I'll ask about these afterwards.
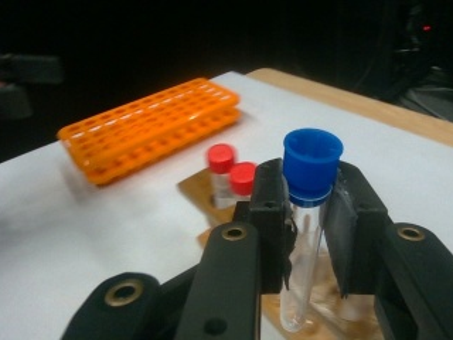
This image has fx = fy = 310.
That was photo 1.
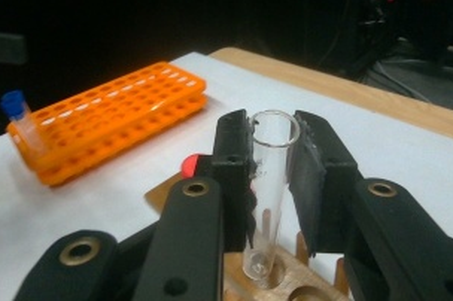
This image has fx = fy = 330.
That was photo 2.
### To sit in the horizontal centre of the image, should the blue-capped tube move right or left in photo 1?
left

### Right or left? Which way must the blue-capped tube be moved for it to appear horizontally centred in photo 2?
right

